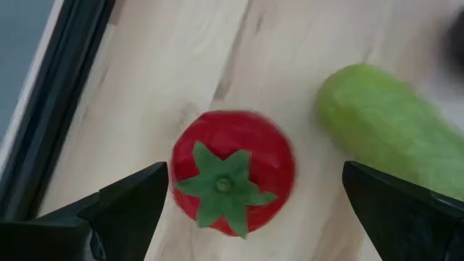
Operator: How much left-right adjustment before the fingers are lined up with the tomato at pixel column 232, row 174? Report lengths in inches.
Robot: left 0.4
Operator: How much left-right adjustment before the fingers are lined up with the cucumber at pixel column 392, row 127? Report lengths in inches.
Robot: right 2.8
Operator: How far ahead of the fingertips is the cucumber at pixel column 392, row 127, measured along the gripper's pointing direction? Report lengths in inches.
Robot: 0.7
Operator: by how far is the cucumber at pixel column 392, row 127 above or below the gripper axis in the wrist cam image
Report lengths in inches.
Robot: up 0.7
